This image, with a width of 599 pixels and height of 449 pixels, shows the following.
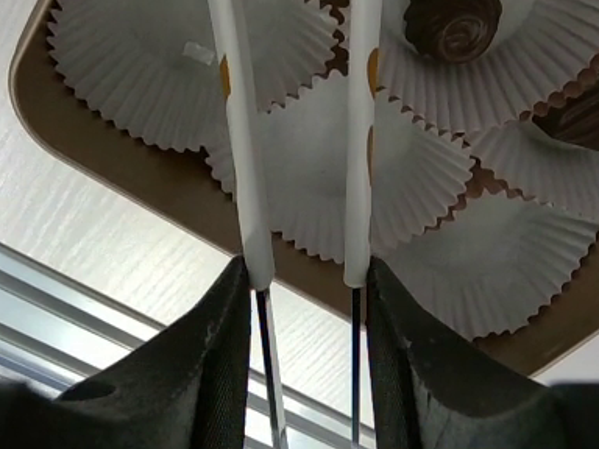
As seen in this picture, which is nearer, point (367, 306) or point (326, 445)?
point (367, 306)

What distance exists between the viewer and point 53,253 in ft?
0.83

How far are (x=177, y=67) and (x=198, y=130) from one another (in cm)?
2.5

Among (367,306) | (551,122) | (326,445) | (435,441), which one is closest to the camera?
(435,441)

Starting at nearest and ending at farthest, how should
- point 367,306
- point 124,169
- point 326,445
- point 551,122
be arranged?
1. point 367,306
2. point 124,169
3. point 551,122
4. point 326,445

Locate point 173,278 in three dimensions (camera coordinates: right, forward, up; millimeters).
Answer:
(-52, 258, -22)

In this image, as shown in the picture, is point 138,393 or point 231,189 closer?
point 138,393

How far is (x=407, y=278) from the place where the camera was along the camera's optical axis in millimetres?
218

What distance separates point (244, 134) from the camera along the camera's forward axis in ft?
0.41

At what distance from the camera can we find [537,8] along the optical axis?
0.581 feet

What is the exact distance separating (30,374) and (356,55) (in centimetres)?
24.0

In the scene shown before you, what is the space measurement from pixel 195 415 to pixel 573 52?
0.15 m

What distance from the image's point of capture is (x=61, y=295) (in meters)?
0.27

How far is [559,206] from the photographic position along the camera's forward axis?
191mm

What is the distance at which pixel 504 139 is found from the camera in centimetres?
19.5

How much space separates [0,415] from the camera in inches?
1.38

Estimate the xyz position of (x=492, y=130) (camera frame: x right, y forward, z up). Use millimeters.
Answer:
(62, 193, 30)

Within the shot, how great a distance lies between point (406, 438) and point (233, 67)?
8.1 centimetres

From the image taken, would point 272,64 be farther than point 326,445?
No

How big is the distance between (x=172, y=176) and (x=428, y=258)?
97 mm

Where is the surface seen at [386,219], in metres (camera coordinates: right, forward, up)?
(0.029, 0.205, 0.002)

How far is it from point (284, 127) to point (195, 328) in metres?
0.11

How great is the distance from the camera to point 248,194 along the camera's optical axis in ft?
0.44
